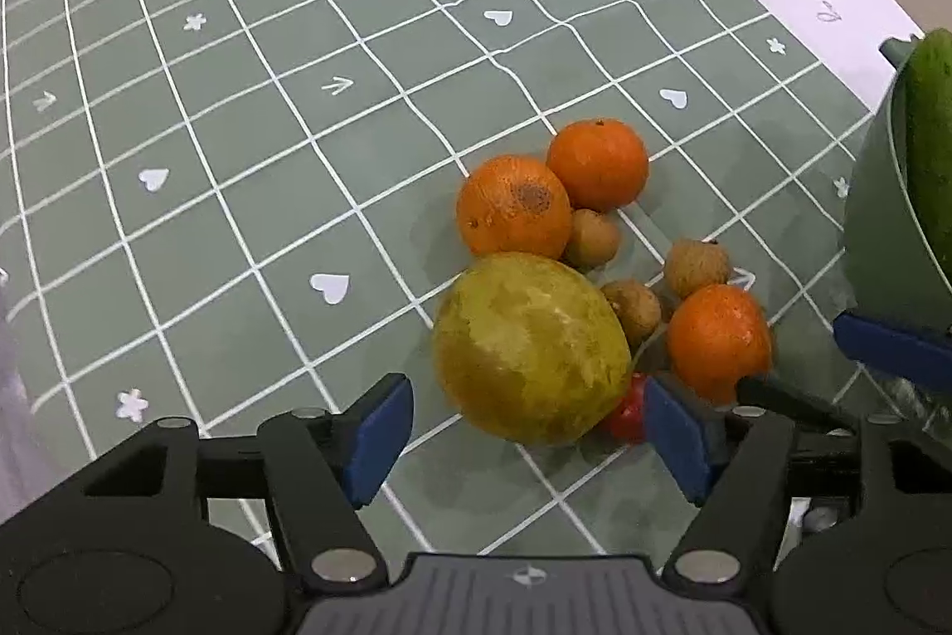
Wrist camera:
Q1. If you traced a finger across the picture starting from its right side, would it hit the big yellow-green fruit at x=531, y=352 after the green cucumber?
A1. yes

Q2. Measuring horizontal pixel position from the image's left edge, is the green cucumber nearer to that edge than the big yellow-green fruit at x=531, y=352?
A2. no

